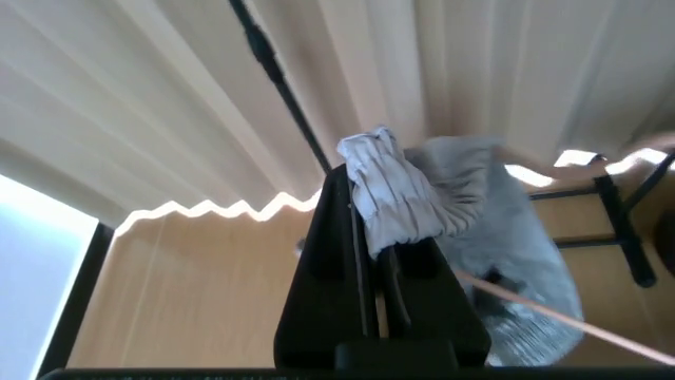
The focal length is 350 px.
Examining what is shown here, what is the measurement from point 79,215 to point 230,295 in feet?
2.439

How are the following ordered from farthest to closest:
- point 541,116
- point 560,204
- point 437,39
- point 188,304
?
point 188,304
point 560,204
point 541,116
point 437,39

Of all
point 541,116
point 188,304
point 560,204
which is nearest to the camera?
point 541,116

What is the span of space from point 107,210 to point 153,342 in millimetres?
561

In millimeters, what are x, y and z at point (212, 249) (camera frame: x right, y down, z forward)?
(-483, 248, 1366)

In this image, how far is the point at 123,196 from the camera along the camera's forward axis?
134.0 centimetres

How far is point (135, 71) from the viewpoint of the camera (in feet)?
2.524

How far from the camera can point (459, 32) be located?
2.187 ft

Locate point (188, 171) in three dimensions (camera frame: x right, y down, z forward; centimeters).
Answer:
(-48.5, -5.3, 114.5)

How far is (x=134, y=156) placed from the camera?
1.066 m

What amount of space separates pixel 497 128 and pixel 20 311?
5.404 ft

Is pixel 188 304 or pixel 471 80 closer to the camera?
pixel 471 80

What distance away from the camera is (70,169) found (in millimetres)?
1139

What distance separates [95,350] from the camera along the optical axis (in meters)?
1.319

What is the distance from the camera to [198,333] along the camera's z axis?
48.21 inches

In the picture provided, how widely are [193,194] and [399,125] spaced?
860mm

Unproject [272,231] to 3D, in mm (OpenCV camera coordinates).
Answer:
(-234, 169, 1316)

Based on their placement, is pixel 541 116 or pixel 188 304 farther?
pixel 188 304

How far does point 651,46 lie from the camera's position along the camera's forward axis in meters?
0.695

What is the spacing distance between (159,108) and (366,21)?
1.836 ft

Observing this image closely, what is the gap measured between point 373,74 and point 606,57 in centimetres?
48.8

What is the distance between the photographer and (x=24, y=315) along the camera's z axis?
3.895 feet

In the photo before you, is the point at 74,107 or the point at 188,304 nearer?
the point at 74,107
